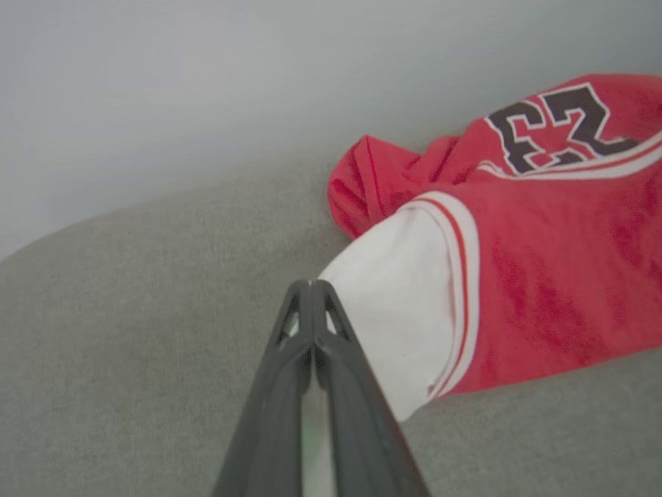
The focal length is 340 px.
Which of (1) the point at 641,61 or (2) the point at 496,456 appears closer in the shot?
(2) the point at 496,456

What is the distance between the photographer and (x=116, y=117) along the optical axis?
0.308 meters

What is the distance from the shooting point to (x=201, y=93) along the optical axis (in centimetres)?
30.8

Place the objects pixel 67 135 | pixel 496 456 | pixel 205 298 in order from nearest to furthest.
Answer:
1. pixel 496 456
2. pixel 205 298
3. pixel 67 135

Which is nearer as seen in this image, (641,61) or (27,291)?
(27,291)

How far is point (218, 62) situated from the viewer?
0.941ft

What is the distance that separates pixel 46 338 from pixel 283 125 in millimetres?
281

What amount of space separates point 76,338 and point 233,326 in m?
0.113

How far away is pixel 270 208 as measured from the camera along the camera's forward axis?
26.3 cm

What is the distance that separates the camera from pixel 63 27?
235mm

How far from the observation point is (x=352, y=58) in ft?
1.018

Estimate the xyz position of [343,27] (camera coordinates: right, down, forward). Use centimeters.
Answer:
(1.0, -19.0, 28.4)

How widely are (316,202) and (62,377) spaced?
21.2cm

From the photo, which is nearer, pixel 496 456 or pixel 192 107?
pixel 496 456

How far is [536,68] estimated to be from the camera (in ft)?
1.200

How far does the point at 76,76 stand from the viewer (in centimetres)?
26.9

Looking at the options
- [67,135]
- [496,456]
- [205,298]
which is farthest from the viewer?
[67,135]

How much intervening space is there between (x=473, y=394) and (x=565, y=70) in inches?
14.93

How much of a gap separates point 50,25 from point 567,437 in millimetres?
435

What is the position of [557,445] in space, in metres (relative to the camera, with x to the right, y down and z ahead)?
(0.118, 0.103, 0.181)

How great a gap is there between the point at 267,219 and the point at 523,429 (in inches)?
8.12

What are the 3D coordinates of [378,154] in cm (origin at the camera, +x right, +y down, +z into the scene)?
(3.2, -6.5, 23.2)

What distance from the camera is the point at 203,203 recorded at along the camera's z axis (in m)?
0.269
